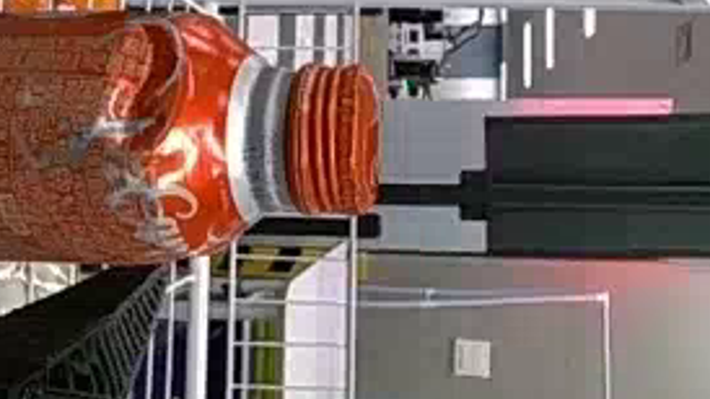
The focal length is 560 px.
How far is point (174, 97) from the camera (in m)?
0.120
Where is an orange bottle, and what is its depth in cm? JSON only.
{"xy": [120, 136], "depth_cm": 11.6}
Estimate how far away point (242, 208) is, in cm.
13.2
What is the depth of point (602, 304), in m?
1.859
